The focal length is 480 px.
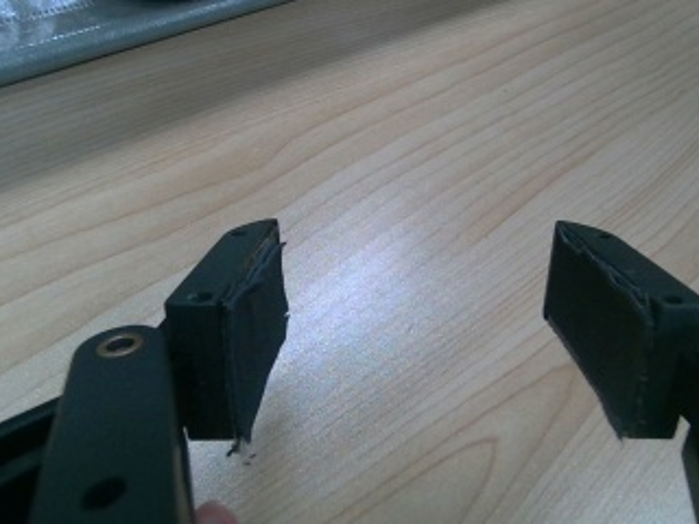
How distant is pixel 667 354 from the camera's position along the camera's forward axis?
71mm

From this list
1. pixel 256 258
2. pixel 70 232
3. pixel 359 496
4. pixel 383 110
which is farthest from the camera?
pixel 383 110

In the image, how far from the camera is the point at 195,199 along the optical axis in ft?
0.55

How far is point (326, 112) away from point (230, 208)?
0.06 m

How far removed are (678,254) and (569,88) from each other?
0.10 meters

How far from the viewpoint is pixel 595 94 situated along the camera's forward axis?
225mm

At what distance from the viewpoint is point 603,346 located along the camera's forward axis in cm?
8.3

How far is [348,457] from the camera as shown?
132mm

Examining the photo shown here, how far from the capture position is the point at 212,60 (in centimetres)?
19.9

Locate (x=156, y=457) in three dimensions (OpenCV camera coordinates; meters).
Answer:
(-0.022, 0.022, 0.056)

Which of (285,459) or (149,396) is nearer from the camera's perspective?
(149,396)

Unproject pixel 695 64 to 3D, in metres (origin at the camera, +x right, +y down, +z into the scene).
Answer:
(0.195, -0.112, 0.251)

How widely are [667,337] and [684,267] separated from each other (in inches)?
5.48

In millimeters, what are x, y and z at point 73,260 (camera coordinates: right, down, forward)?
(-84, 0, 150)

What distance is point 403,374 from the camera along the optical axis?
0.477 feet

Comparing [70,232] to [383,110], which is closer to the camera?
[70,232]

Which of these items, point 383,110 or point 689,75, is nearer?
point 383,110

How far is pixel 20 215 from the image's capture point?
0.510 feet

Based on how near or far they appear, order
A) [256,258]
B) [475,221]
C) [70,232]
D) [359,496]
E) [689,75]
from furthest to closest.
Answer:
[689,75] > [475,221] > [70,232] > [359,496] > [256,258]

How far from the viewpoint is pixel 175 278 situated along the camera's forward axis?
15.2cm

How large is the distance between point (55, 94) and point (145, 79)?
0.03m

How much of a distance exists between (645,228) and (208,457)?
18.3 cm

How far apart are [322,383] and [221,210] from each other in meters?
0.07
